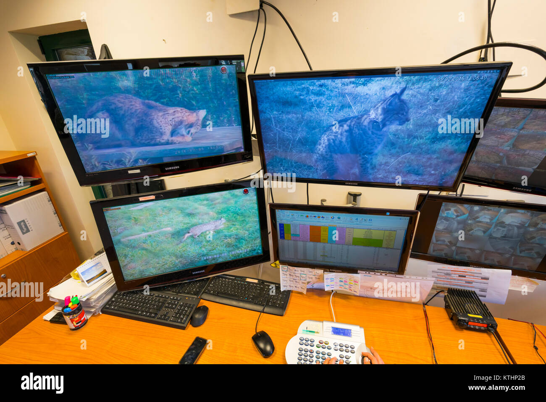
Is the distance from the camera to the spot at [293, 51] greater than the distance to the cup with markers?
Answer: yep
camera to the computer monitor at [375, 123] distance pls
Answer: 92.2 centimetres
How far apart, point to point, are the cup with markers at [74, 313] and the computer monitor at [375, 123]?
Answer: 129.1 centimetres
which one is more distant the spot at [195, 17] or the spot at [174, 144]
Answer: the spot at [195, 17]
